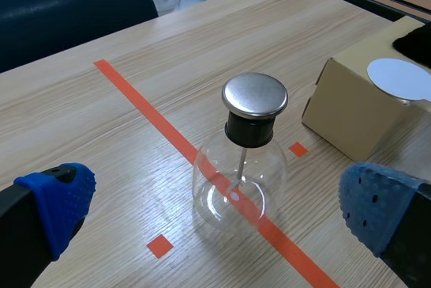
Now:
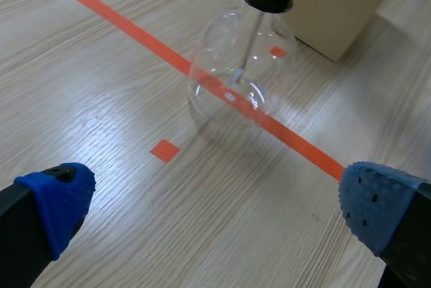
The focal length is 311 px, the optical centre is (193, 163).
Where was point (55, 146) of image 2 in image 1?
hidden
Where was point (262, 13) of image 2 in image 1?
[239, 147]
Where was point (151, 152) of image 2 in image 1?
[147, 246]
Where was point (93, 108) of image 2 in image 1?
[110, 197]
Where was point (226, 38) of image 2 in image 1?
[215, 159]
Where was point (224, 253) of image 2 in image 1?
out of view
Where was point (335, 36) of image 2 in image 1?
[357, 140]
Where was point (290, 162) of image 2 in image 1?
[278, 273]
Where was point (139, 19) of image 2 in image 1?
[171, 113]
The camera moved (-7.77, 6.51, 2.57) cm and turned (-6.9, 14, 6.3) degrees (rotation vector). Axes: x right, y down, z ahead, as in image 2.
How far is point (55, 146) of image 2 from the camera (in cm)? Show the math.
Match in image 1: hidden, so can't triangulate
Depth ≈ 26.6 cm
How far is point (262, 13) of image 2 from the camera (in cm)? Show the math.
Match in image 1: (239, 147)
Lens distortion: small
Corrected for the turn = (239, 147) rotated by (6.9, -14, -6.3) degrees = (159, 108)
Disparity in x = 159 − 262 = -103 px
Pixels from centre = 159 − 193 = -34 px
Depth = (focal length × move right − pixels from centre × move ahead) ÷ disparity = (311 × (-7.77) − (-34) × 2.57) ÷ (-103) = (-2416.47 − (-87.38)) ÷ (-103) = -2329.09 ÷ (-103) = 22.6 cm
